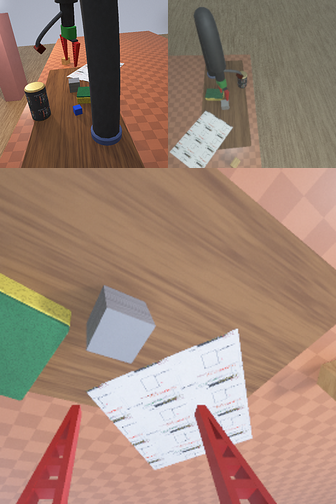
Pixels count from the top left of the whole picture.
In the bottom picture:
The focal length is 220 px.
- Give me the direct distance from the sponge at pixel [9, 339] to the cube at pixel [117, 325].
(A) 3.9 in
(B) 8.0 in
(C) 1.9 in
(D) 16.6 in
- (A)
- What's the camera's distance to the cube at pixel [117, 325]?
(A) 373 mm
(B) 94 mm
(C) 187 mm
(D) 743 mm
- (C)
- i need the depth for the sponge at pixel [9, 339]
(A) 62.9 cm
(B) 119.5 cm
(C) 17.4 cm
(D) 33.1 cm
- (C)
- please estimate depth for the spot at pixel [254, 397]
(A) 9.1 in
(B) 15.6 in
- (B)
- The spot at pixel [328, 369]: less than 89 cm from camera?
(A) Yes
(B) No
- (A)
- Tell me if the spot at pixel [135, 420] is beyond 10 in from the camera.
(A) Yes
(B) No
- (A)
